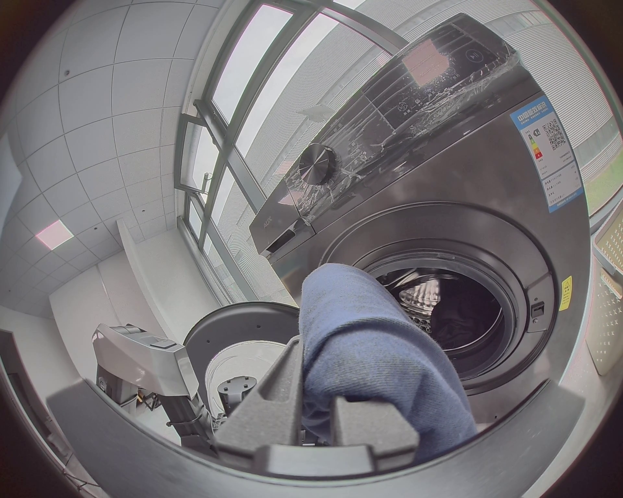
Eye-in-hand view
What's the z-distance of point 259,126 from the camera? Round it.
122 cm
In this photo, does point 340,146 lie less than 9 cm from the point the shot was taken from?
Nope
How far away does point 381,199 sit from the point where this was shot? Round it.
20 cm
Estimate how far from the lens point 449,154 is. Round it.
13 cm
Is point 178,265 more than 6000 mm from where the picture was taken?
Nope
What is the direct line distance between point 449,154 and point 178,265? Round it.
404 cm
